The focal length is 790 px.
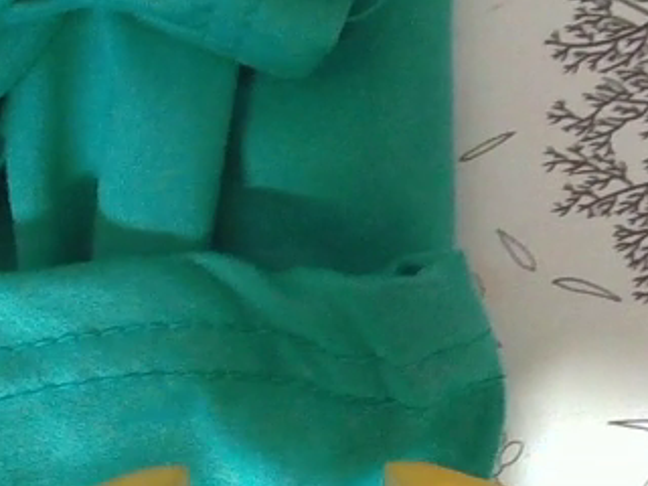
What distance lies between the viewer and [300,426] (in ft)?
0.362

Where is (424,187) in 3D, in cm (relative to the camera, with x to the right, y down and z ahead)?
(1.5, -0.8, 12.1)

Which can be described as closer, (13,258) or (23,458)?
(23,458)

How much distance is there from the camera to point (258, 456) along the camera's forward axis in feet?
0.359

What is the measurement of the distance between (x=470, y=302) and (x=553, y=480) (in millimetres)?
35

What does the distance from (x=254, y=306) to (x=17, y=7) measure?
0.055 meters

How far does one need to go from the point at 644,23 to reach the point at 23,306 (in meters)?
0.101

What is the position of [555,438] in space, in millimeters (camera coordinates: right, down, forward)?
(36, 30, 126)

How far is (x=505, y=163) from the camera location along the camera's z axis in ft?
0.412

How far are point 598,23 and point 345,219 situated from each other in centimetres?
5.0

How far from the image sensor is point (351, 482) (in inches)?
4.36

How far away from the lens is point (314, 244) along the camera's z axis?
12.0 cm

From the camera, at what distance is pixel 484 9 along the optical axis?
125 millimetres

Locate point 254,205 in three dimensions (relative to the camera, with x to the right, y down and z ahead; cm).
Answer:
(-1.1, -0.6, 12.1)

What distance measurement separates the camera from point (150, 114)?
0.390 ft

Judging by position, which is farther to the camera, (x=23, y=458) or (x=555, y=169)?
(x=555, y=169)

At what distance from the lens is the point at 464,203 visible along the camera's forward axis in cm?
12.7

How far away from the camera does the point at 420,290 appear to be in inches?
4.42

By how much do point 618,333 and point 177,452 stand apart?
2.70 inches

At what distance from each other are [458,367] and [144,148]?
0.056 metres
